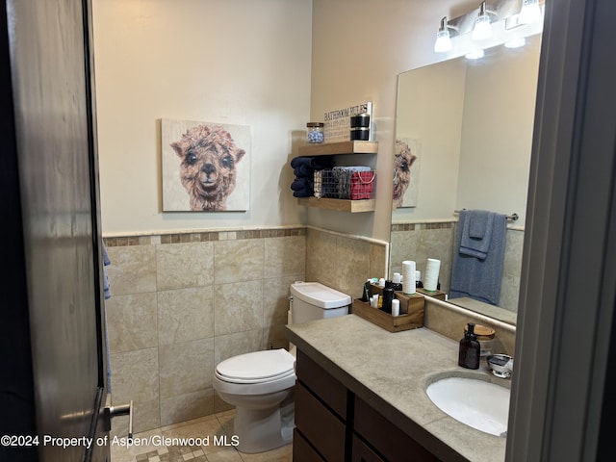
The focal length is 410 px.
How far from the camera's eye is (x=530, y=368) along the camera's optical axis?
0.54 meters

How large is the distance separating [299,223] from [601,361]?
247 cm

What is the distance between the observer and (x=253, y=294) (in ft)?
9.09

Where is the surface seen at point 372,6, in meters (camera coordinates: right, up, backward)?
(0.35, 1.20, -2.19)

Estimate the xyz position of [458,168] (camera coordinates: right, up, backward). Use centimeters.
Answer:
(65, 27, -178)

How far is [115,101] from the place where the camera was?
7.41 feet

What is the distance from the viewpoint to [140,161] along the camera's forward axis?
236 cm

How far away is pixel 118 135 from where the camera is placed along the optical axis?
7.49 ft

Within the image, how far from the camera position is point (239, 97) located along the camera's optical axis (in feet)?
8.50

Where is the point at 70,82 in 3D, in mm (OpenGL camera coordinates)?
(-332, 208, -575)

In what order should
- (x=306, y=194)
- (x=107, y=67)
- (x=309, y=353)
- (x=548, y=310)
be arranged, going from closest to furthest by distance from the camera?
(x=548, y=310), (x=309, y=353), (x=107, y=67), (x=306, y=194)

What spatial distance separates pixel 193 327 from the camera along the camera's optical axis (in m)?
2.60

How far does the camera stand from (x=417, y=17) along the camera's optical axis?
1912 mm

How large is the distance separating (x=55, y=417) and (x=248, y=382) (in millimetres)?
1854

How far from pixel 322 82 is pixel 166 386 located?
2.17 metres

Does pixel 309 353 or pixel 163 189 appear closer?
pixel 309 353

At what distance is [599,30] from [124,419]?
2.72 m

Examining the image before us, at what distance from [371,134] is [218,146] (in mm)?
944

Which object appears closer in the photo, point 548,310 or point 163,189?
point 548,310

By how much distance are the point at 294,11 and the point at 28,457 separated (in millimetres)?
2860

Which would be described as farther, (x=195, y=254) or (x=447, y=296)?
(x=195, y=254)

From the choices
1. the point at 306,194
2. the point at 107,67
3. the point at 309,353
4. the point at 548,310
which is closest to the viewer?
the point at 548,310

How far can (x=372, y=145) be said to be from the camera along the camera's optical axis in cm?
221
